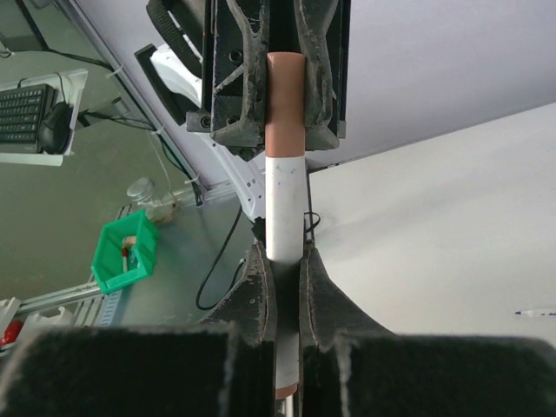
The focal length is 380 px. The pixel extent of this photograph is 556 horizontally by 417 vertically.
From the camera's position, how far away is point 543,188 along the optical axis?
25.45 inches

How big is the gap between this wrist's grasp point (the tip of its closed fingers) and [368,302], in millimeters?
521

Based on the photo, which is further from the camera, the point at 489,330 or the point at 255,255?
the point at 489,330

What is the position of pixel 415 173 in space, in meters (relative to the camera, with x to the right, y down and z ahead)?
(0.297, -0.076, 0.794)

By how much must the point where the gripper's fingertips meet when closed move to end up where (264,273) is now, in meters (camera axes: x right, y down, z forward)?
(-0.009, 0.002, -0.041)

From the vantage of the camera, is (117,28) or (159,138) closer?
(117,28)

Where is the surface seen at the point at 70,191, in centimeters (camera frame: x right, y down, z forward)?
(-57.9, -4.8, 106.8)

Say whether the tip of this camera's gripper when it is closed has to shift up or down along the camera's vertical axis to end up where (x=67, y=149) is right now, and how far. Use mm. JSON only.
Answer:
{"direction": "up", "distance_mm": 129}

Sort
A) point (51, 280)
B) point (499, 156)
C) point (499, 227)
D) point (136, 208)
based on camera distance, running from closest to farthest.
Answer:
point (499, 227) → point (499, 156) → point (136, 208) → point (51, 280)

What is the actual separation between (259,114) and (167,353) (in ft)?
0.315

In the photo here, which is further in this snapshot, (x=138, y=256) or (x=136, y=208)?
(x=136, y=208)

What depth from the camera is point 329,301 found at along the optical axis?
8.9cm

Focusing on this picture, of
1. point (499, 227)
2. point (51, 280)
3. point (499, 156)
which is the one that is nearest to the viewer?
point (499, 227)

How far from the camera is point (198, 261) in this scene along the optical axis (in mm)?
855

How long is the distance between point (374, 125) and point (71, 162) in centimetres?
78.3

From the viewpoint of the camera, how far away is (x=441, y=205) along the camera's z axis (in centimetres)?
70.8

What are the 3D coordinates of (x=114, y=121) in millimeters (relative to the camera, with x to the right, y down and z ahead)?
(-383, -205, 892)

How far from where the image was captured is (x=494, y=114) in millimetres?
877

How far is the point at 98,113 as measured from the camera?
877 mm

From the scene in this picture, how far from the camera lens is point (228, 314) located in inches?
3.23

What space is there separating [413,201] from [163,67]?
0.525m

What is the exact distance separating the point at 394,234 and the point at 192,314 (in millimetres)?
427

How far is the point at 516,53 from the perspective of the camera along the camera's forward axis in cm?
77.7

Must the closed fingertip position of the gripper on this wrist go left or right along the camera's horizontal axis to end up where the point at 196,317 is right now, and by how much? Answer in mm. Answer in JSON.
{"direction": "left", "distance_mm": 164}

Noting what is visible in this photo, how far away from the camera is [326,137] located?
134 mm

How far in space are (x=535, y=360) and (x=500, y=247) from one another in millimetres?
672

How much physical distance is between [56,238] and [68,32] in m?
0.707
